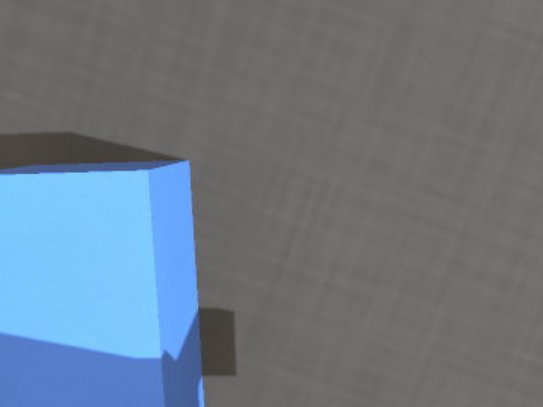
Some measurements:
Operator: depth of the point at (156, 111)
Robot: 136 millimetres
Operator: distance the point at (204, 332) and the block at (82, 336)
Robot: 36 millimetres
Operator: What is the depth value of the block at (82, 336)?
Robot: 109 millimetres
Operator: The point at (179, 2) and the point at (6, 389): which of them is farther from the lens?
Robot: The point at (179, 2)
